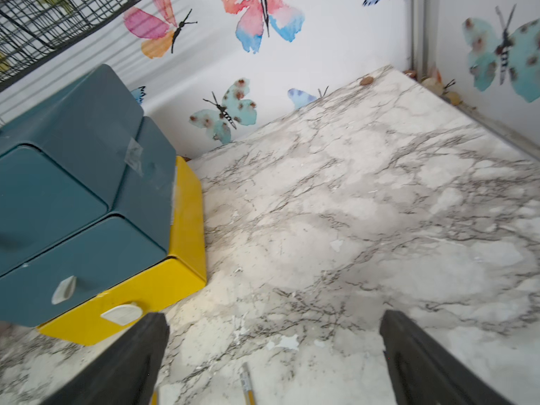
[request] Question for the scene: gripper goes 8.6in ahead in its facing direction — is the yellow lowest drawer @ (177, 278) still beyond it? Yes or no?
[reply] No.
[request] need to line the fingers up with the yellow lowest drawer, which way, left or right?
[reply] left
